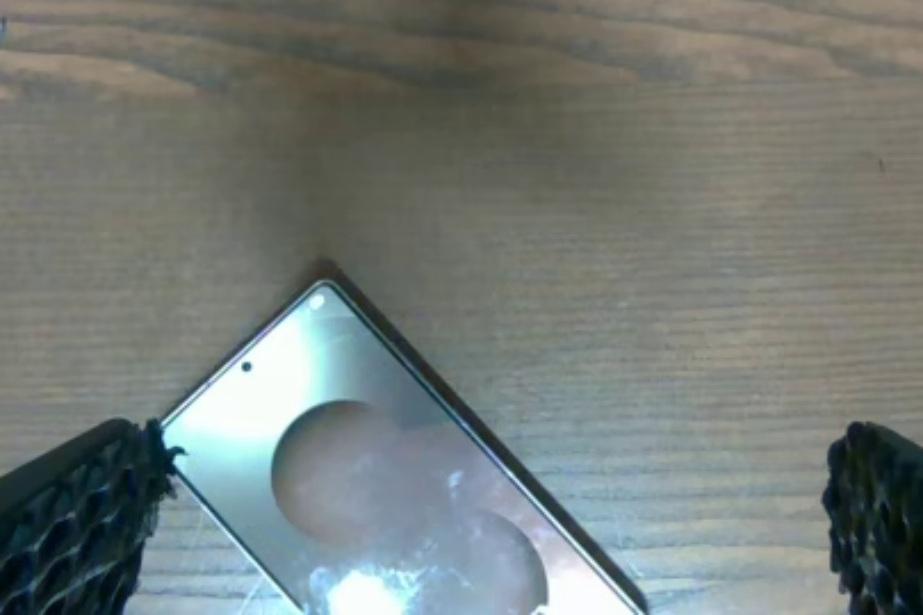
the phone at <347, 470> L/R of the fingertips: Left
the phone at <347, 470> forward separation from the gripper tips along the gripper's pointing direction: 4.3 inches
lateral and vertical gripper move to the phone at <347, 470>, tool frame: Left: 1.9 inches, then down: 4.4 inches
